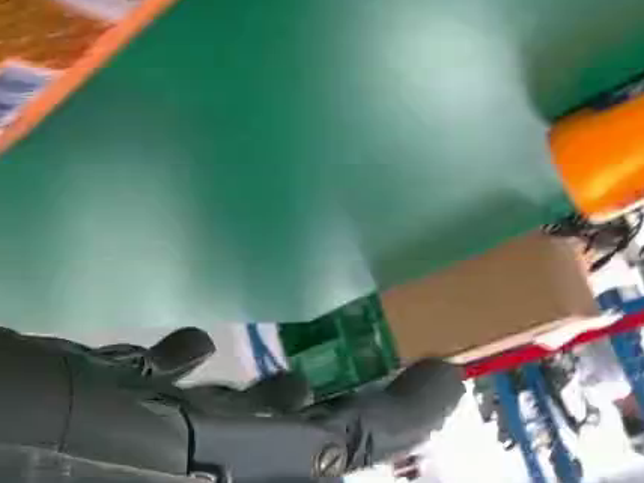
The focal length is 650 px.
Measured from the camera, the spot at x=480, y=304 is 81.2 centimeters away.
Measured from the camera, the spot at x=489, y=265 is 81.6 centimeters away.
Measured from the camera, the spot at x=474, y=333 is 80.8 centimeters away.
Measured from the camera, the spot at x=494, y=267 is 81.3 centimeters away.
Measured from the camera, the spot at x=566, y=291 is 78.3 centimeters away.
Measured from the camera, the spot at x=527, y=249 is 80.1 centimeters away.
